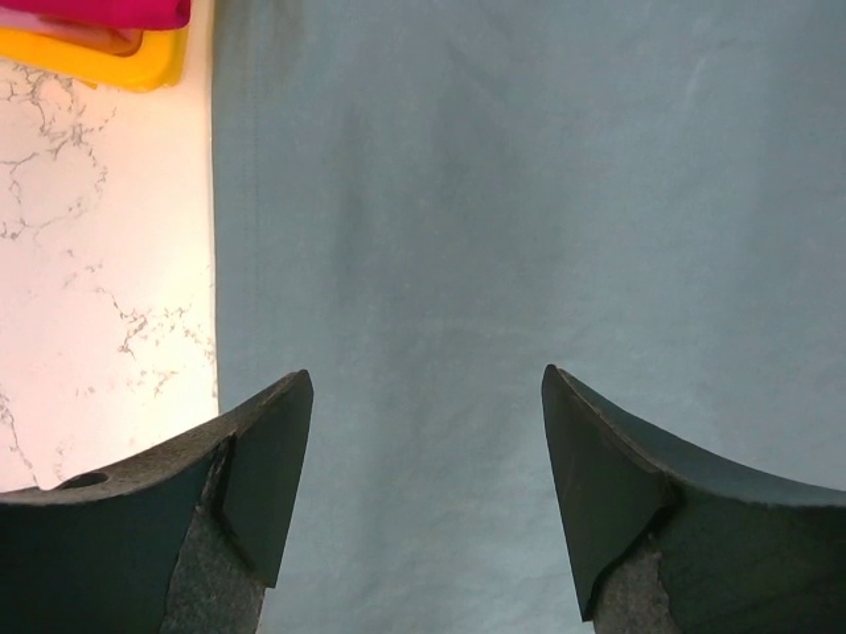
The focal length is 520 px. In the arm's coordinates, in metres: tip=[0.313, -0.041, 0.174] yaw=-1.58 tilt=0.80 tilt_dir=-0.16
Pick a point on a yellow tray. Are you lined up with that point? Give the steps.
Yellow tray: pixel (153, 66)
Spot straight below the gripper: (388, 325)
Gap right in the image ≈ -0.101 m
Gap up in the image ≈ 0.119 m
Image right, in the arm's axes = (cos(yaw), sin(yaw)) = (cos(-1.58), sin(-1.58)) = (-0.009, -1.000)
Image up, in the arm's axes = (-sin(yaw), cos(yaw)) = (1.000, -0.009)
Move = gap right × image right + gap up × image up = -0.101 × (-0.009, -1.000) + 0.119 × (1.000, -0.009) = (0.120, 0.100) m
New position = tip + move = (0.313, -0.041) + (0.120, 0.100) = (0.433, 0.059) m
Distance to move = √(0.120² + 0.100²) = 0.156 m
Lined up (within 0.02 m)? 0.156 ≥ 0.02, so no
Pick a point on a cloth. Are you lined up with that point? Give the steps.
Cloth: pixel (113, 40)
Spot straight below the gripper: (388, 325)
Gap right in the image ≈ -0.116 m
Gap up in the image ≈ 0.128 m
Image right, in the arm's axes = (cos(yaw), sin(yaw)) = (cos(-1.58), sin(-1.58)) = (-0.009, -1.000)
Image up, in the arm's axes = (-sin(yaw), cos(yaw)) = (1.000, -0.009)
Move = gap right × image right + gap up × image up = -0.116 × (-0.009, -1.000) + 0.128 × (1.000, -0.009) = (0.129, 0.115) m
New position = tip + move = (0.313, -0.041) + (0.129, 0.115) = (0.442, 0.074) m
Distance to move = √(0.129² + 0.115²) = 0.173 m
Lined up (within 0.02 m)? 0.173 ≥ 0.02, so no
